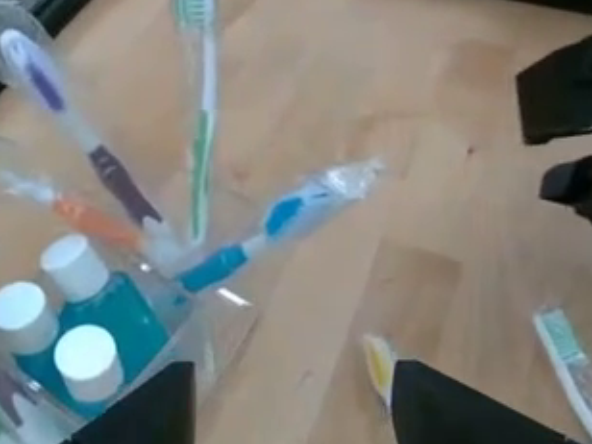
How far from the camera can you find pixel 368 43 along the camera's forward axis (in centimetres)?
50.0

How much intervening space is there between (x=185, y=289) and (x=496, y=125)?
0.892 feet

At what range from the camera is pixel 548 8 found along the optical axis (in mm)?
537

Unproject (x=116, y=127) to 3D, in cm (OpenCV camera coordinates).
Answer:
(-12.6, -6.5, 43.0)

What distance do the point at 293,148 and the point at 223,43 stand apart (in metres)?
0.128

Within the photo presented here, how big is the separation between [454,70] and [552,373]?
246 millimetres

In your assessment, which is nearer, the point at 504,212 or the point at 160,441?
the point at 160,441

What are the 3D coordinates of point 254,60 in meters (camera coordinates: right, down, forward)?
(-0.033, -0.121, 0.482)

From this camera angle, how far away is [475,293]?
355mm

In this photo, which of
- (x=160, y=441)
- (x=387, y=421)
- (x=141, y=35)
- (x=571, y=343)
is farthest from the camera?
(x=141, y=35)

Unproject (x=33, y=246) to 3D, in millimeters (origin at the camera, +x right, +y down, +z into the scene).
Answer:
(-158, 15, 361)

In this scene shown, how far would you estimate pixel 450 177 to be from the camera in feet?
1.349

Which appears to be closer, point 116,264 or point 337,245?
point 116,264

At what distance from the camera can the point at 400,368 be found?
0.348 feet

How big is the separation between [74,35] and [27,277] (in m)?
0.234

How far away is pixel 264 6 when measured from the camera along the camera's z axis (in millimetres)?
526

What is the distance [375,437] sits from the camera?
0.298m

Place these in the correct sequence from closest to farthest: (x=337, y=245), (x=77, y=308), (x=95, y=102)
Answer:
(x=77, y=308)
(x=337, y=245)
(x=95, y=102)

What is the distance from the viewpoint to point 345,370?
32.0 cm

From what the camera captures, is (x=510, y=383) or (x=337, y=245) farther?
(x=337, y=245)

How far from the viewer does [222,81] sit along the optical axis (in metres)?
0.464

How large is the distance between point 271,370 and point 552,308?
0.158m

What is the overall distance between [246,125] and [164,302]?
19.9cm
